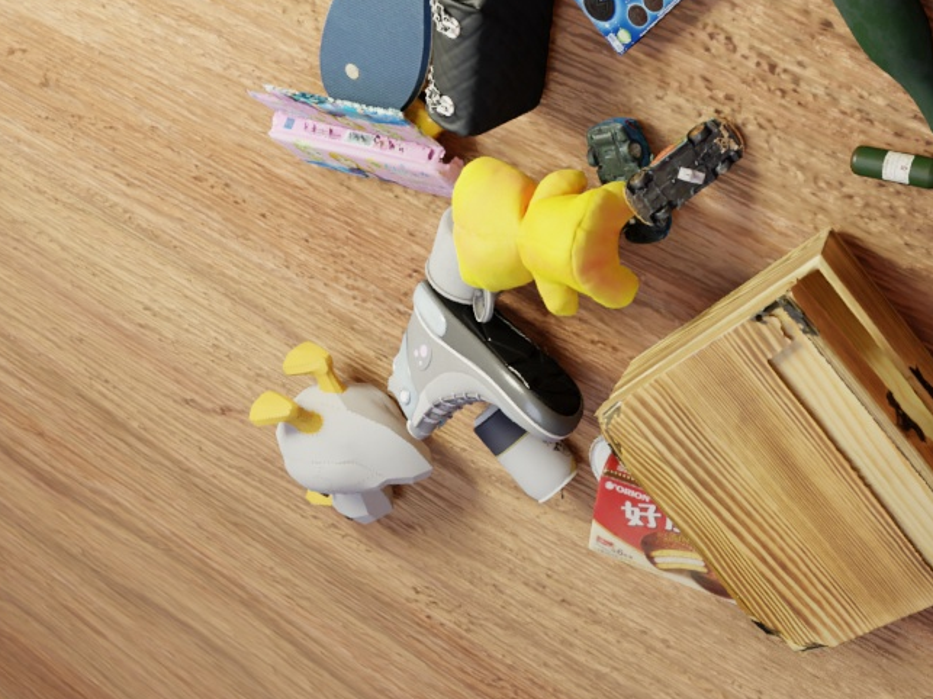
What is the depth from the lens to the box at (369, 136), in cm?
131.3
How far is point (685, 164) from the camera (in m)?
1.12
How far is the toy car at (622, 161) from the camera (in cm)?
119.1
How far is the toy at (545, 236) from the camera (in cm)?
119.1
